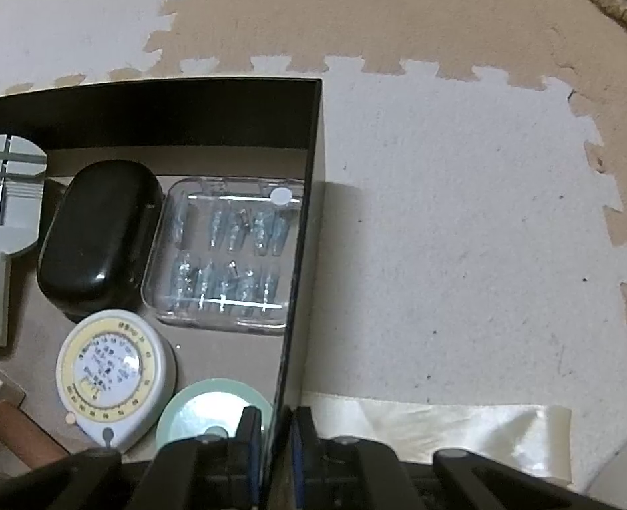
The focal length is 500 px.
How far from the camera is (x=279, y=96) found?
0.671 feet

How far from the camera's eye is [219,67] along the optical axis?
304mm

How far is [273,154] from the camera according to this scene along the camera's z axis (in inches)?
9.27

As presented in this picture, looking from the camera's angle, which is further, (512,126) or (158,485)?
(512,126)

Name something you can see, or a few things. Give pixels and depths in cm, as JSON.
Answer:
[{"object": "black case", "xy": [100, 240], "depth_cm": 20.4}, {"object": "round tape measure", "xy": [113, 369], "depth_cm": 18.8}, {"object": "mint disc", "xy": [203, 413], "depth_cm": 18.1}]

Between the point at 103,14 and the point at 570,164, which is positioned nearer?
the point at 570,164

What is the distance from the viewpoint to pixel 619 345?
20.7cm

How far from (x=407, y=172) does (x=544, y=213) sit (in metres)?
0.077

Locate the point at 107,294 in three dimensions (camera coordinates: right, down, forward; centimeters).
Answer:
(-8.7, 1.6, 19.7)

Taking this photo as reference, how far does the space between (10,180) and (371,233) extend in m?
0.187

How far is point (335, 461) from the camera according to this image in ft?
0.301

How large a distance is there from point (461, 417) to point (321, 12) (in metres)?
0.285

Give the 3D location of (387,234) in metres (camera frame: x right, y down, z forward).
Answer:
(0.036, -0.010, 0.238)

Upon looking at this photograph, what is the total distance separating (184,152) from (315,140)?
92 millimetres

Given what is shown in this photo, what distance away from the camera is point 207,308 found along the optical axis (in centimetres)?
21.5

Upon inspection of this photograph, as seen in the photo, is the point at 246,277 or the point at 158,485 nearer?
the point at 158,485

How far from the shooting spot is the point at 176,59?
31.2cm

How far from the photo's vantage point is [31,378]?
204mm
